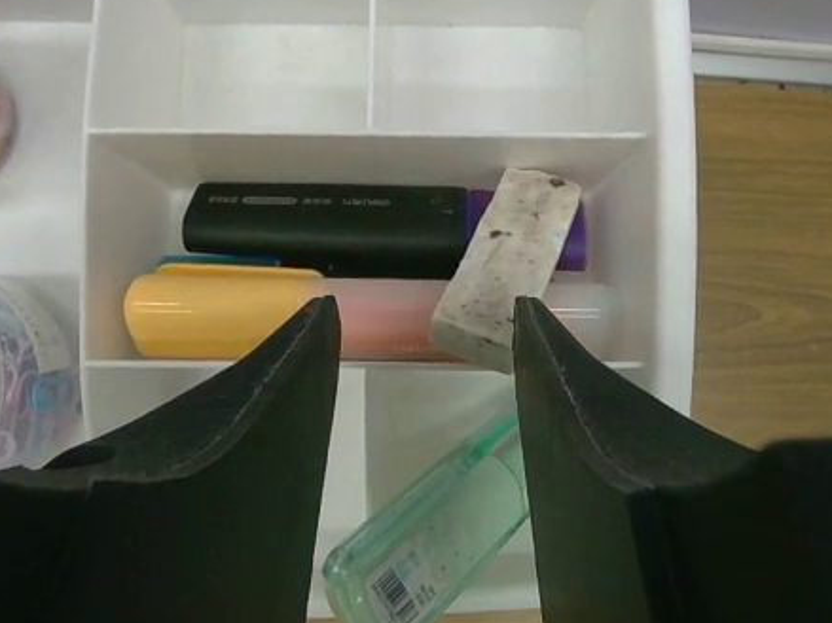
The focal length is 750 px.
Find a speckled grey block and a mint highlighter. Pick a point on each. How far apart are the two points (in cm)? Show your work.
Speckled grey block: at (506, 267), depth ~ 16.7 cm
Mint highlighter: at (433, 536), depth ~ 16.6 cm
Gap across the image ~ 6.2 cm
Depth gap = 16.7 - 16.6 = 0.1 cm
Distance = sqrt(gap across the image**2 + depth gap**2) = sqrt(6.2**2 + 0.1**2) = 6.2 cm
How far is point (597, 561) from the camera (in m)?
0.06
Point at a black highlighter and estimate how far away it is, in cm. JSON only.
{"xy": [326, 224], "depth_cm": 19.2}
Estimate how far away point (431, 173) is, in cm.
18.9
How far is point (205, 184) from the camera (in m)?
0.20
